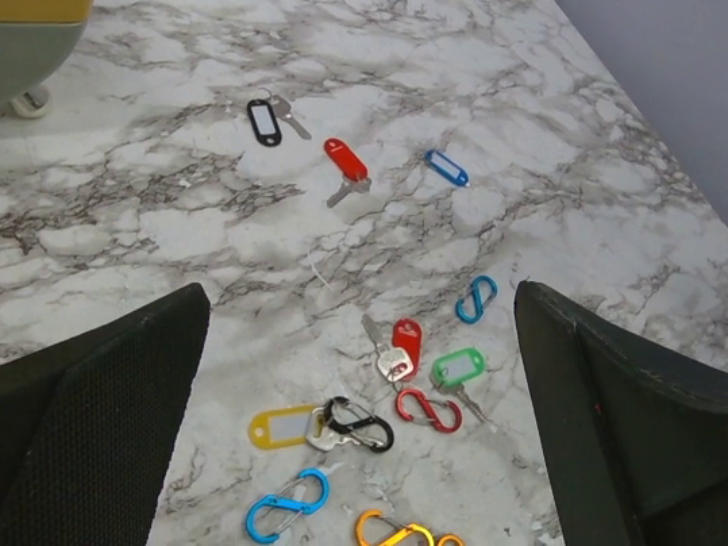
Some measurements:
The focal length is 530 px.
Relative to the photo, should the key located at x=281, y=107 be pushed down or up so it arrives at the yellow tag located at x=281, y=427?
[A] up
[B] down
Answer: B
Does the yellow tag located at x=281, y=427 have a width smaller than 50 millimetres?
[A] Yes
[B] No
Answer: A
